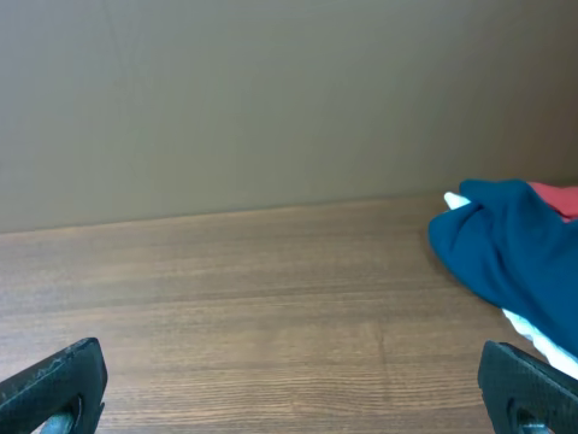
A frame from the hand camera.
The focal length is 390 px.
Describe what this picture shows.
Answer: A wood-look surface meets a plain greyish wall, with blue, red and white fabric piled at the right and two dark gripper fingers at the bottom corners.
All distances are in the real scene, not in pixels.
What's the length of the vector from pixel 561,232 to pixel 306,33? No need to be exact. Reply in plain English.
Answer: It comes to 0.39 meters.
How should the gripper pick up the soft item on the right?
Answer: Pinch a fold and lift gently
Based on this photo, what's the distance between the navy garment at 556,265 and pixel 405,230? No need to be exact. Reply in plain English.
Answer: 0.20 meters or so.
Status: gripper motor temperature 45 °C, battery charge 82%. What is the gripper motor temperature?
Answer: 45 °C
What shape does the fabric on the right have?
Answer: Irregular, with soft folds
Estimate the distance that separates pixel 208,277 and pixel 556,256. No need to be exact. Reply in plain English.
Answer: Looks like 0.37 meters.
